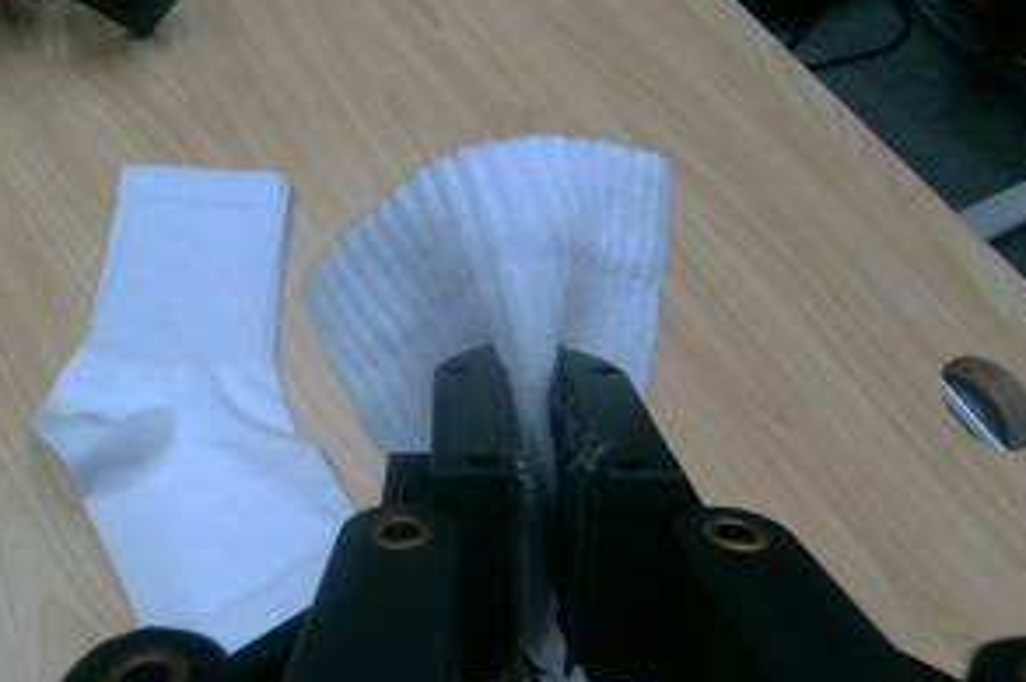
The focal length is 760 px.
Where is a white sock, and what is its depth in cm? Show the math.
Location: (218, 505)
Endpoints: (45, 435), (282, 387)
Apparent size = √((282 - 45)² + (435 - 387)²) = 242 px
Real size ≈ 8.3 cm
Distance = focal length × real size / apparent size = 760 × 8.3 / 242 = 26.1 cm
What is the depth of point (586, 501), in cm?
7.9
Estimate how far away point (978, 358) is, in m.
0.374
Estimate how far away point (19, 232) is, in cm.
31.0
